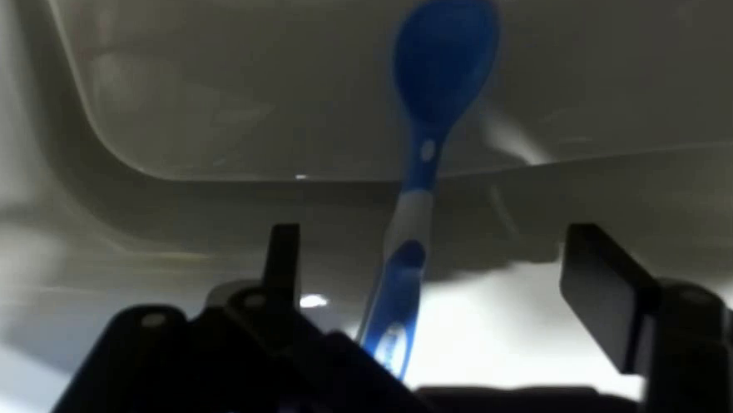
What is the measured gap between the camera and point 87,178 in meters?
0.17

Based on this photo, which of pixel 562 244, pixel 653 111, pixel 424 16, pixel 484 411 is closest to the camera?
pixel 484 411

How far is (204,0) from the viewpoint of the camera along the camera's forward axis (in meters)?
0.15

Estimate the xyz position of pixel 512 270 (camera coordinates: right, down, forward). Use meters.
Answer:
(0.045, 0.020, 0.195)

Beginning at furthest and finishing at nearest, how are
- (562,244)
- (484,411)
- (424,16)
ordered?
(562,244), (424,16), (484,411)

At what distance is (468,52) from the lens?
0.15 meters

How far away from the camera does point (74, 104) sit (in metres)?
0.16

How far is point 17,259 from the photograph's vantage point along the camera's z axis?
169 millimetres

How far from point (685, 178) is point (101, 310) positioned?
0.578 ft

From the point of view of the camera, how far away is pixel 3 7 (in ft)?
0.49

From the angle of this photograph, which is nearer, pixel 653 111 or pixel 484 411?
pixel 484 411

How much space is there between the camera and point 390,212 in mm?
180

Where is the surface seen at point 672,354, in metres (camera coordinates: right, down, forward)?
(0.048, 0.023, 0.100)

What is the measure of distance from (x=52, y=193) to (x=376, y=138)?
0.09m

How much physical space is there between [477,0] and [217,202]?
91mm

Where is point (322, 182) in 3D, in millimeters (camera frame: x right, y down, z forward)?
(-13, -7, 179)

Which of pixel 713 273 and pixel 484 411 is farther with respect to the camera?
pixel 713 273

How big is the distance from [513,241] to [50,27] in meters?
0.15

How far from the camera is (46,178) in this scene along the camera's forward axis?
0.16 meters

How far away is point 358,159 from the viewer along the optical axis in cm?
17.6

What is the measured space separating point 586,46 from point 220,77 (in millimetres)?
97
